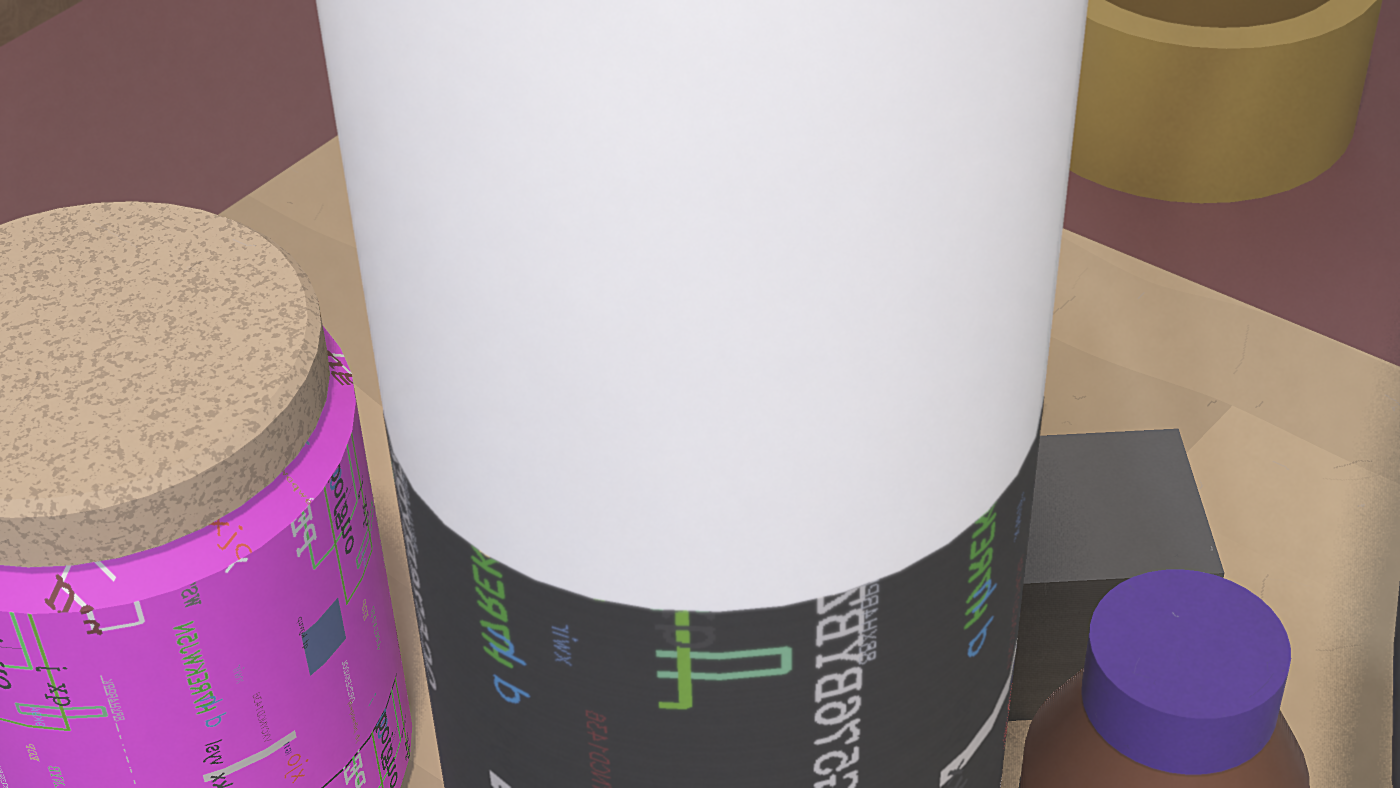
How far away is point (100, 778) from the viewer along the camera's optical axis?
14.53 inches

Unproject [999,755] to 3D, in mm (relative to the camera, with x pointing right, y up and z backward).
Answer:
(44, -53, -319)

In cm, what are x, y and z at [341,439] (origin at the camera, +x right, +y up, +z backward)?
(-6.1, -0.8, -36.8)

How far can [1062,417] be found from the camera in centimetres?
50.9

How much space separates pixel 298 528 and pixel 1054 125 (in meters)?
0.17

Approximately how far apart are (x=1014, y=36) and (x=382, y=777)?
24.2 cm

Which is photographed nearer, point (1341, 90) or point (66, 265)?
point (66, 265)

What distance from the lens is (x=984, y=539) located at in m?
0.27

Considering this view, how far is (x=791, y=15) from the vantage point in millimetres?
204

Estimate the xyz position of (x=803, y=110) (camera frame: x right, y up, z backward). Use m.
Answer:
(0.010, 0.028, -0.210)

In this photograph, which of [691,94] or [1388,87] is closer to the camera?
[691,94]

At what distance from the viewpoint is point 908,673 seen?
0.903 ft

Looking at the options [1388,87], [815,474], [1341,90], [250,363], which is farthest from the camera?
[1388,87]

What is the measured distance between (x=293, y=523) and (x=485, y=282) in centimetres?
13.5

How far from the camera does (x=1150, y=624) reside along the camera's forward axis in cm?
32.9

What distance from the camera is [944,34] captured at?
0.21 meters

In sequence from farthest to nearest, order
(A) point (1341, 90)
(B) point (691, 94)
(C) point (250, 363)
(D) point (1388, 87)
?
(D) point (1388, 87) → (A) point (1341, 90) → (C) point (250, 363) → (B) point (691, 94)

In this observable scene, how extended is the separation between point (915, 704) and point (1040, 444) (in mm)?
170

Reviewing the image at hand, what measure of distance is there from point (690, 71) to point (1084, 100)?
377 millimetres

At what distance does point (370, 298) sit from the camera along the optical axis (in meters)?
0.26

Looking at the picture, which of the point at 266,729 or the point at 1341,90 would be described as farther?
the point at 1341,90

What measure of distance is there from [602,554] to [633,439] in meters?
0.02

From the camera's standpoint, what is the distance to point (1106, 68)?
1.821 ft
